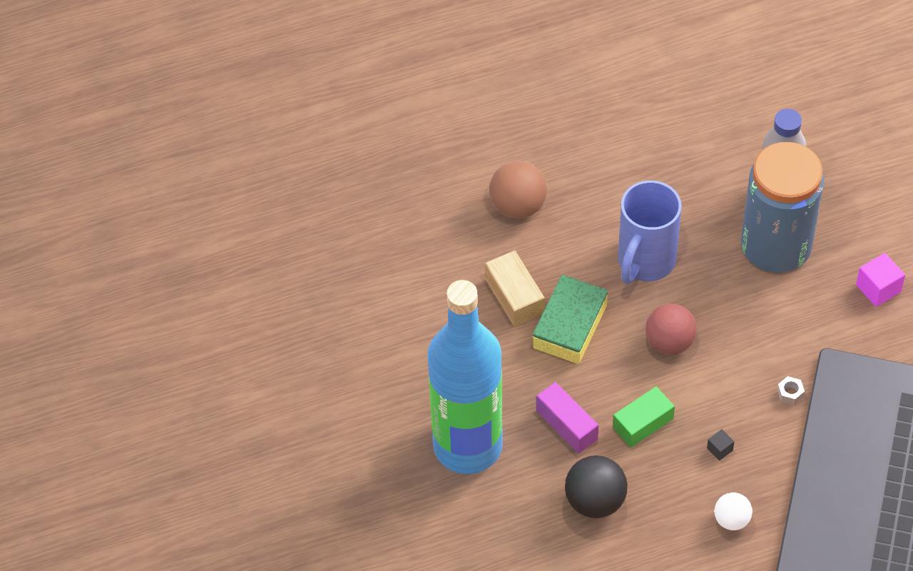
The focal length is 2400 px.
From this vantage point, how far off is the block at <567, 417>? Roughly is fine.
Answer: 2.6 meters
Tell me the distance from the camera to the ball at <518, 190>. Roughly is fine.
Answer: 2.7 meters
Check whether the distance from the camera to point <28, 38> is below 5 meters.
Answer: yes
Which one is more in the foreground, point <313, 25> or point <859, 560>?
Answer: point <859, 560>
